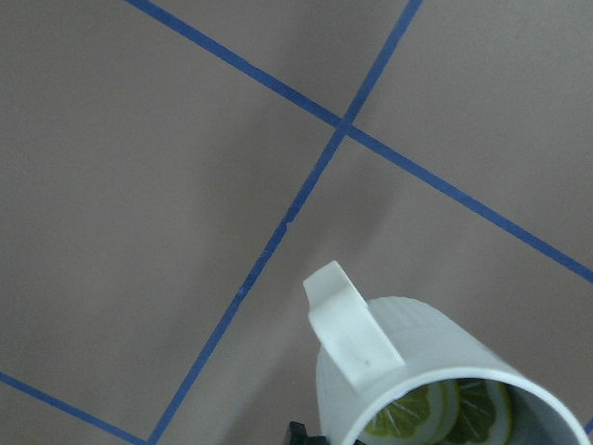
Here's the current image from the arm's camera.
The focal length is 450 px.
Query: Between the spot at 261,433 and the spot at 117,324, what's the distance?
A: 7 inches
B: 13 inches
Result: A
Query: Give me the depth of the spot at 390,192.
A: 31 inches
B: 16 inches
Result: B
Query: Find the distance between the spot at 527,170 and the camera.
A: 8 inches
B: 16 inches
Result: B
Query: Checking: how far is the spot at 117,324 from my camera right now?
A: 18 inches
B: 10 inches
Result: A
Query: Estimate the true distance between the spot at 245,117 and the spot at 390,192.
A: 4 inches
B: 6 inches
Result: B
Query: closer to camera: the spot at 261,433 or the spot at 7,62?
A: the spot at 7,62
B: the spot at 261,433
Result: A
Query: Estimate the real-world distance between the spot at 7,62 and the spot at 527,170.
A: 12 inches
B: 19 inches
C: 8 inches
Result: B
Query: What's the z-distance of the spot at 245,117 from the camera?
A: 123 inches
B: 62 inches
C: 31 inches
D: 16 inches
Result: D
